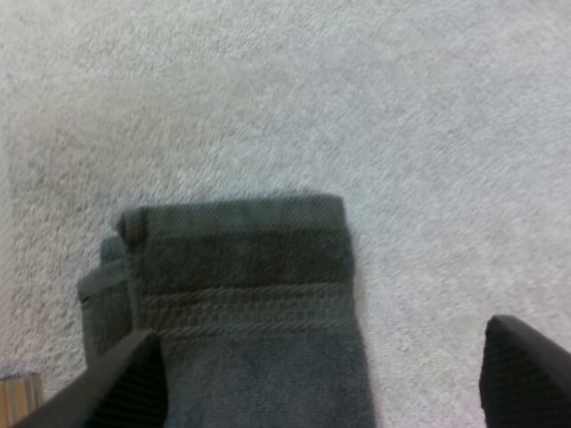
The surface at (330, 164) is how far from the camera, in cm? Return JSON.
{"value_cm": 31.4}

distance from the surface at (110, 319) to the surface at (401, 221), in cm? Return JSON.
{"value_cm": 16.7}

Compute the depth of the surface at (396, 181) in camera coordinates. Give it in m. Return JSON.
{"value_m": 0.312}

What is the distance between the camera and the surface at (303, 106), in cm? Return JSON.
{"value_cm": 31.8}

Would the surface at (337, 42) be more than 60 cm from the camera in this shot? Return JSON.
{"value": false}

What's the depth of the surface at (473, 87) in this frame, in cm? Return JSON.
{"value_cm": 31.3}

